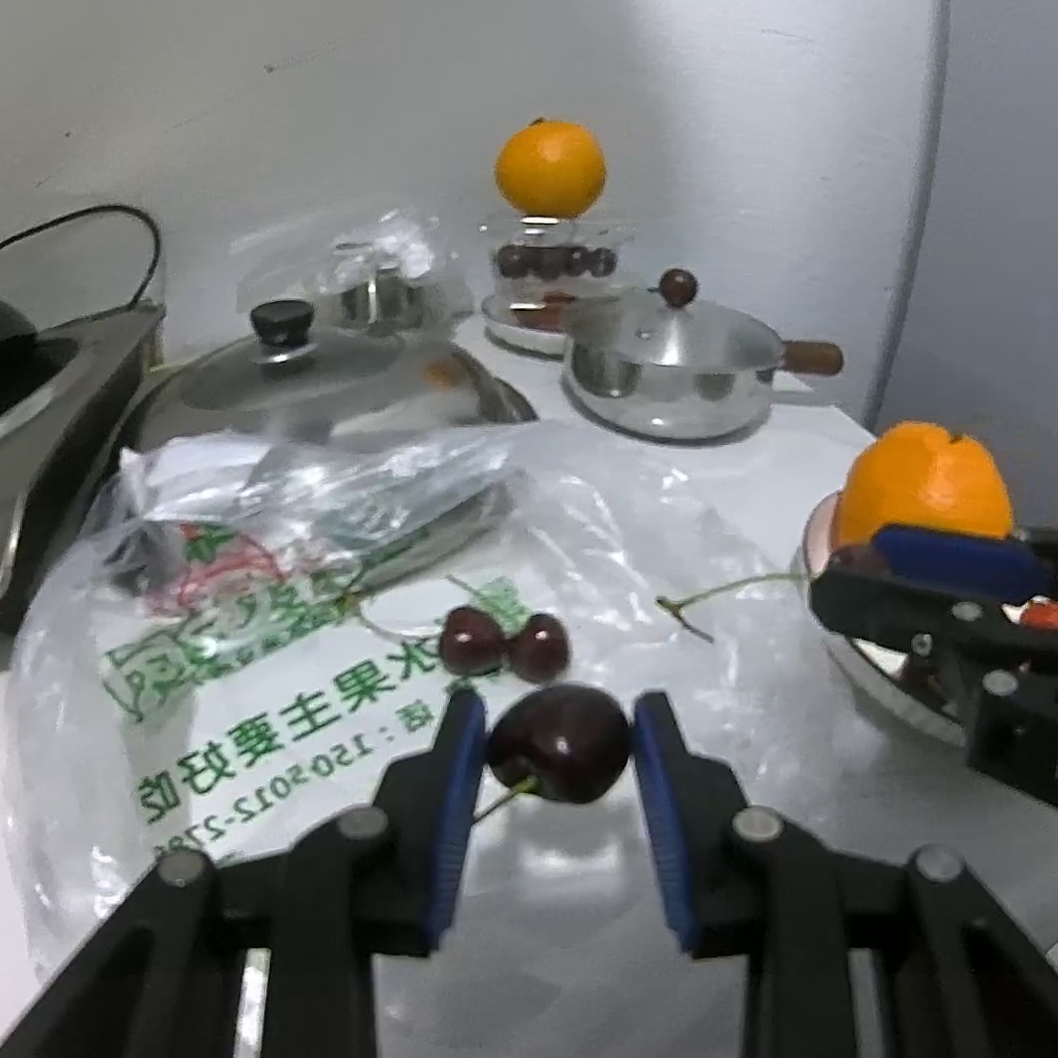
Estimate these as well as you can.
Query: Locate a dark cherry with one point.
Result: <555, 747>
